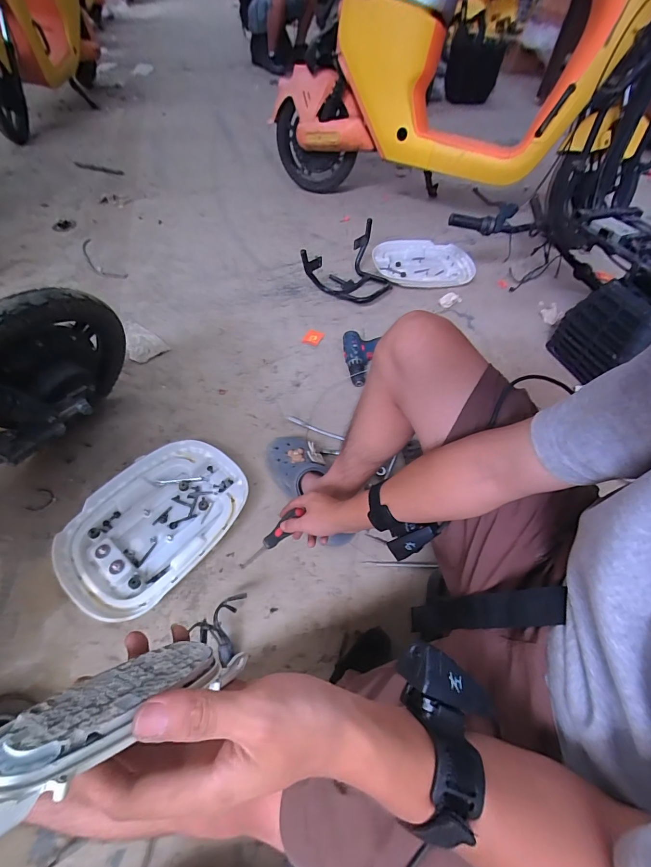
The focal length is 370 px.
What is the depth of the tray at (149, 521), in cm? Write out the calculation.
Endpoints: (72, 602), (223, 452)
Physical span ≈ 42.7 cm
Apparent span = √((223 - 72)² + (602 - 452)²) = 213 px
Depth = focal length · physical span / apparent span = 370 · 42.7 / 213 = 74.2 cm
